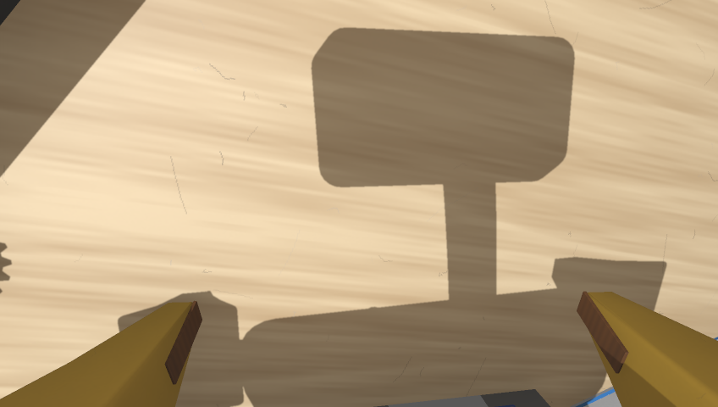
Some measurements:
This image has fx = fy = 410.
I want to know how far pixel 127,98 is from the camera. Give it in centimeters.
10.2 cm
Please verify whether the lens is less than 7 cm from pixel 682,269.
no
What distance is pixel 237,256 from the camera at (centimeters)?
11.9 cm
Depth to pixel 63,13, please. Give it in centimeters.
9.4 cm
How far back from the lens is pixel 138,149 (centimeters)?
10.5 cm
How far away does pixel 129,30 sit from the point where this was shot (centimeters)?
9.8 cm
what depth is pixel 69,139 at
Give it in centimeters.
10.1 cm
